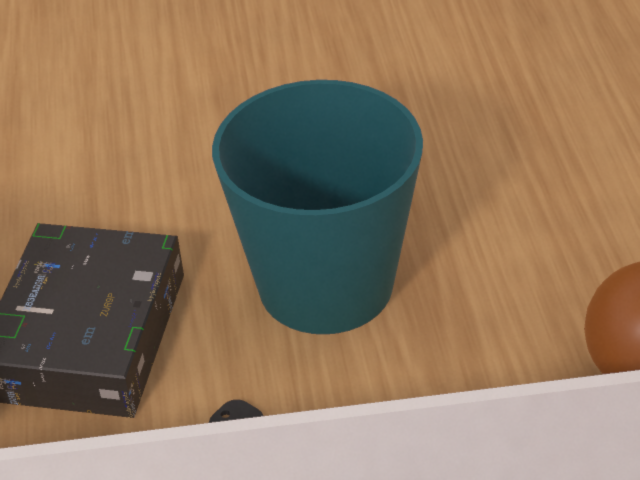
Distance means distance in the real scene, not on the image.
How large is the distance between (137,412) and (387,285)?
0.12 meters

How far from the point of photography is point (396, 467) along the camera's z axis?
0.49 m

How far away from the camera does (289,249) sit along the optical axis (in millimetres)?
550

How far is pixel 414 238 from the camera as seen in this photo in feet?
2.10

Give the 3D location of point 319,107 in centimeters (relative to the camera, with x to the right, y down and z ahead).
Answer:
(0.0, -5.9, 59.7)

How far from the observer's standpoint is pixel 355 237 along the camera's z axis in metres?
0.55

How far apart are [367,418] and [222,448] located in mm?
52

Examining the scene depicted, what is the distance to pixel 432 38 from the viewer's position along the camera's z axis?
755 millimetres

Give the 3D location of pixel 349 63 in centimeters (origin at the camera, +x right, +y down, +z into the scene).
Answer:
(1.6, -9.7, 74.1)

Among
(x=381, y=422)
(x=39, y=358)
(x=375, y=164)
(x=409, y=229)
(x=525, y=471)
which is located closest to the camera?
(x=381, y=422)

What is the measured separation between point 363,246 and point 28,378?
15.0cm

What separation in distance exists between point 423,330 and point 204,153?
0.17 m

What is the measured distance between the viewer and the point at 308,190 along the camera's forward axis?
0.62 meters

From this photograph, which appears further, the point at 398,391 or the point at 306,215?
the point at 398,391

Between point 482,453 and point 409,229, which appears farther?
point 409,229

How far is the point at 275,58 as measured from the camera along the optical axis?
2.454 feet

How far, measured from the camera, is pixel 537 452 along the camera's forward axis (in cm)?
49.4

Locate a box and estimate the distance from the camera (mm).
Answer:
[86,318], 573 mm
